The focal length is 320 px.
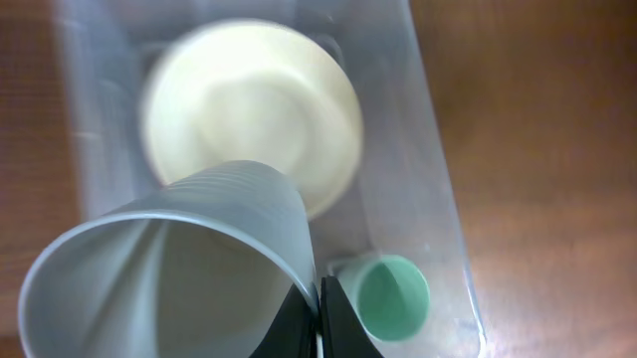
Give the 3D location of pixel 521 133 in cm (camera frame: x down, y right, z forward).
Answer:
(-7.1, 30.8, 48.8)

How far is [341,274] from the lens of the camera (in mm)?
360

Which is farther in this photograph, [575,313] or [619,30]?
[619,30]

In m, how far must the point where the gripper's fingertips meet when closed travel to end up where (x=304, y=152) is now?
0.282

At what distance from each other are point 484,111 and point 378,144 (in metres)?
0.184

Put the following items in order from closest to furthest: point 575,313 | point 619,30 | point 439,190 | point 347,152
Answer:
point 347,152 < point 439,190 < point 575,313 < point 619,30

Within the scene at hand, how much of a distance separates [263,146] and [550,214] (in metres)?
0.437

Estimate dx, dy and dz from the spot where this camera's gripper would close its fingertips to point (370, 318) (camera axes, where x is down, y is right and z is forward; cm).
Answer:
(10.5, 5.3, 22.8)

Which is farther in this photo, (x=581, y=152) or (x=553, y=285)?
(x=581, y=152)

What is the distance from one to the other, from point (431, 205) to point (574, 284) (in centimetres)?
26.2

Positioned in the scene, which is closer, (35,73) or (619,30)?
(35,73)

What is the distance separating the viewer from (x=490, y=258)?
1.449 ft

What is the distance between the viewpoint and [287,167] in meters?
0.362

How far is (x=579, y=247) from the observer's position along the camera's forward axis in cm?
48.5

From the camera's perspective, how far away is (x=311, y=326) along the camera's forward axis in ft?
0.249

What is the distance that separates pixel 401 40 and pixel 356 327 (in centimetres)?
46.9

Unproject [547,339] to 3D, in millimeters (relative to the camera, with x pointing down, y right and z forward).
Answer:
(223, 320, 446)

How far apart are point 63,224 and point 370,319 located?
322 millimetres

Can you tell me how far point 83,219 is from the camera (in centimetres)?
32.5

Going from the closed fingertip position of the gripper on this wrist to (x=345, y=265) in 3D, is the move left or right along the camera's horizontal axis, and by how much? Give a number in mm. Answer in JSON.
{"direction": "right", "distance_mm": 33}

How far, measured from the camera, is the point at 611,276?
19.41 inches

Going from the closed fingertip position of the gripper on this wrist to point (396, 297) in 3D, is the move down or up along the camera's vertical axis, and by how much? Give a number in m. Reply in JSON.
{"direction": "down", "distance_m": 0.086}

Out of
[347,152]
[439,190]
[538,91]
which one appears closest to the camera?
[347,152]

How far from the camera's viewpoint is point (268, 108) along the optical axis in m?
0.362

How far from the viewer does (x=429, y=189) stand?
0.433 meters

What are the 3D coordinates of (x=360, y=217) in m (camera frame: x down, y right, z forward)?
(0.046, 0.052, 0.402)

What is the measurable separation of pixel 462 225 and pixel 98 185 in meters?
0.440
